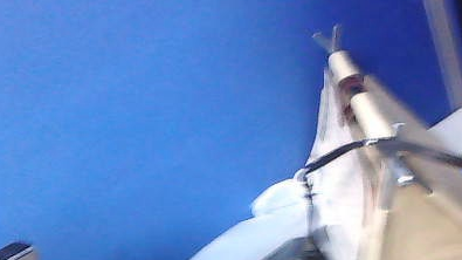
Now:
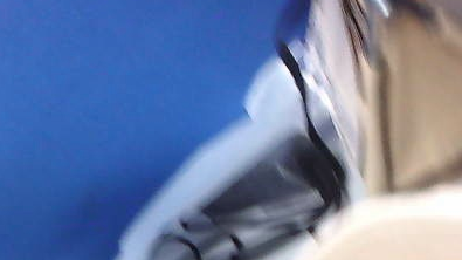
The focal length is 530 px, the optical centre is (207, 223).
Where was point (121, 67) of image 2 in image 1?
[162, 165]
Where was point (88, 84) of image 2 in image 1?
[133, 176]
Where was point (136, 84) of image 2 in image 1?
[171, 180]
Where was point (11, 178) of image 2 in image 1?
[53, 244]
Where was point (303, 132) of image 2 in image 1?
[310, 240]
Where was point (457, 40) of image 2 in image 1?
[444, 204]
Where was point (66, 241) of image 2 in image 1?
out of view
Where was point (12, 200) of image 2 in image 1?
out of view
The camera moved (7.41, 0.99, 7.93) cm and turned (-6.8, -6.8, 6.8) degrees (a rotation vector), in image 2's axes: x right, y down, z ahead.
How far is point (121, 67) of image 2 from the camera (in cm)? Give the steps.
Same point in image 1: (162, 165)
Lens distortion: small
Without the rotation = (162, 165) rotated by (6.8, 6.8, -6.8) degrees = (214, 103)
Shift in x = 214 - 121 = 93 px
Pixels from centre = 214 - 207 = 7 px
Depth = (focal length · move right - pixels from centre · move ahead) / shift = (530 · 7.41 - 7 · 7.93) / 93 = (3927.3 - 55.51) / 93 = 3871.79 / 93 = 41.6 cm
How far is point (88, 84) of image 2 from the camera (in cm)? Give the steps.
Same point in image 1: (133, 176)
Lens distortion: small
Without the rotation = (133, 176) rotated by (6.8, 6.8, -6.8) degrees = (187, 118)
Shift in x = 187 - 88 = 99 px
Pixels from centre = 187 - 207 = -20 px
Depth = (focal length · move right - pixels from centre · move ahead) / shift = (530 · 7.41 - (-20) · 7.93) / 99 = (3927.3 - (-158.6)) / 99 = 4085.9 / 99 = 41.3 cm
